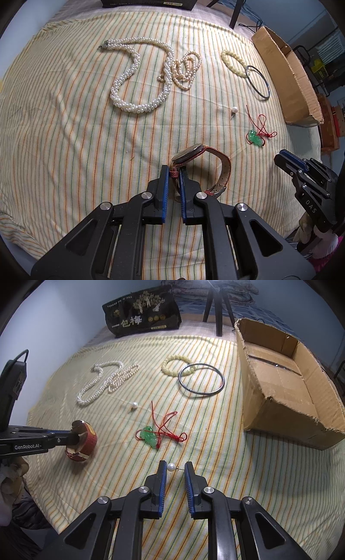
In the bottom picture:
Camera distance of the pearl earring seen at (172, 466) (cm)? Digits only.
12.8
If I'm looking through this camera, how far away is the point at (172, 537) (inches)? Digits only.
4.0
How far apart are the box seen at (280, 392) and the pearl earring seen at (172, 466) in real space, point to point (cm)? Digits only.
19.6
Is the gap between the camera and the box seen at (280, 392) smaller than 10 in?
Yes.
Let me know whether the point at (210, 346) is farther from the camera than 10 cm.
Yes.
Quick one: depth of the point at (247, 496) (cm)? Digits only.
10.9
